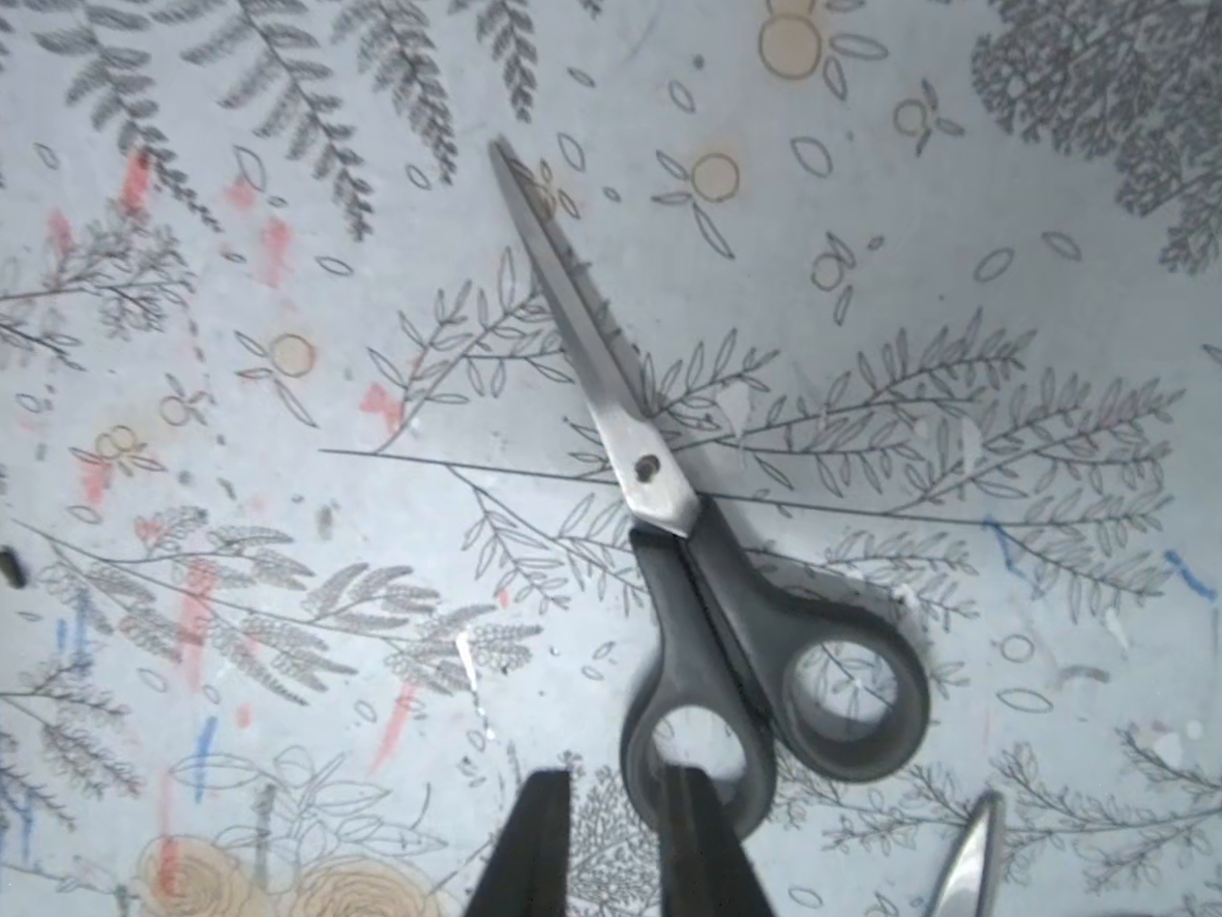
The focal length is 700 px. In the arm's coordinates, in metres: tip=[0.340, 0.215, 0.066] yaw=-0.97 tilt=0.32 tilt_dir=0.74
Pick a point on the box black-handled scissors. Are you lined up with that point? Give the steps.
Box black-handled scissors: pixel (737, 627)
Where the gripper would land: (628, 633)
Offset right in the picture ~ 0.021 m
Offset up in the picture ~ 0.005 m
Picture right, in the arm's axes = (cos(yaw), sin(yaw)) = (cos(-0.97), sin(-0.97)) = (0.565, -0.825)
Picture up, in the arm's axes = (-sin(yaw), cos(yaw)) = (0.825, 0.565)
Move = offset right * picture right + offset up * picture up = 0.021 * (0.565, -0.825) + 0.005 * (0.825, 0.565) = (0.016, -0.015) m
Target = tip + move = (0.340, 0.215) + (0.016, -0.015) = (0.356, 0.200) m
Distance to move = sqrt(0.016**2 + (-0.015)**2) = 0.022 m
Lined up (within 0.02 m)? 0.022 >= 0.02, so no
